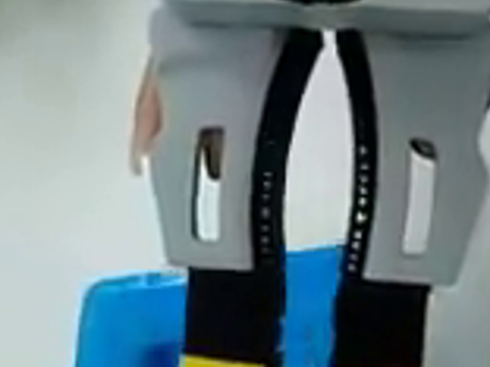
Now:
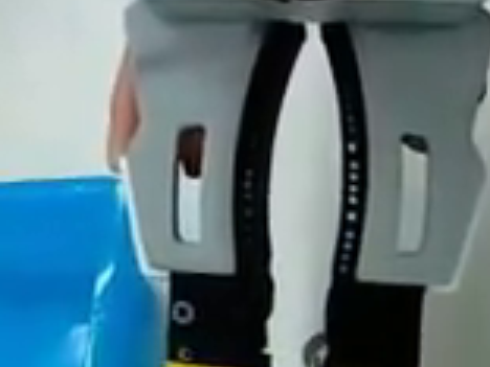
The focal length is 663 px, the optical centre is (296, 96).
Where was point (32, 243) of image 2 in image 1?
hidden
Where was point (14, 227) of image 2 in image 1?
hidden
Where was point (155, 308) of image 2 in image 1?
hidden
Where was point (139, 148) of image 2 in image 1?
moved
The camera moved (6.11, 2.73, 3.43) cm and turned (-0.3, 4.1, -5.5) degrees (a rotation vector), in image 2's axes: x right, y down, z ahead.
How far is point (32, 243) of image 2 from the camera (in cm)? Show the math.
Match in image 1: hidden, so can't triangulate
Depth by eye: about 23.8 cm
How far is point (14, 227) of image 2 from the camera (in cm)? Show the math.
Match in image 1: hidden, so can't triangulate
Depth by eye: about 23.3 cm
